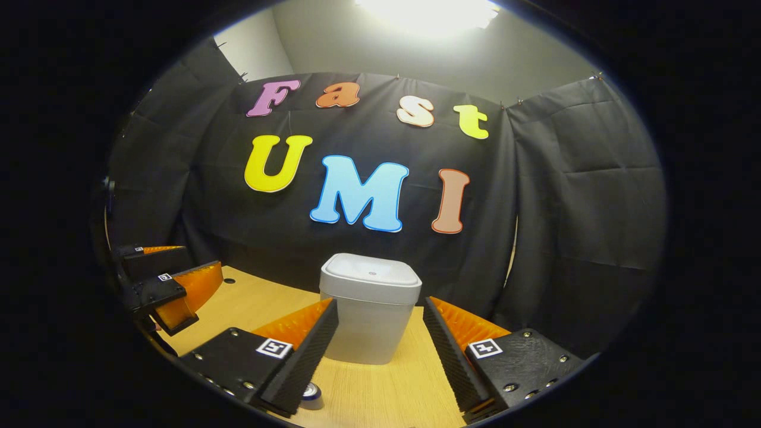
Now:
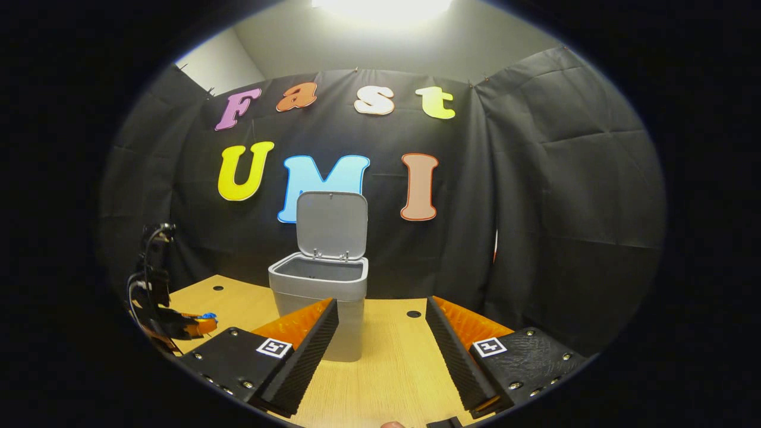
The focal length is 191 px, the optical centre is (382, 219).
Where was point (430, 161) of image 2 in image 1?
[462, 178]
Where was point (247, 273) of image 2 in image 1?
[263, 267]
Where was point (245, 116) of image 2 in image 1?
[281, 107]
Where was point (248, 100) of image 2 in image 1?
[286, 90]
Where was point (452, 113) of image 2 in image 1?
[485, 133]
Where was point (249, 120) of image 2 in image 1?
[285, 111]
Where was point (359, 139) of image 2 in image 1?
[400, 148]
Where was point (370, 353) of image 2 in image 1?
[398, 356]
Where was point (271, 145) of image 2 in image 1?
[309, 140]
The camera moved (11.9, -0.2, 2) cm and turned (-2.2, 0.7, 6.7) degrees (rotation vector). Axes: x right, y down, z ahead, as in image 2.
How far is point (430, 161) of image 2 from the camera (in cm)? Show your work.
Same point in image 1: (462, 178)
Lens distortion: too large to triangulate
Depth: about 74.7 cm
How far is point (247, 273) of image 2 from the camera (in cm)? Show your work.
Same point in image 1: (263, 267)
Lens distortion: too large to triangulate
Depth: about 69.6 cm
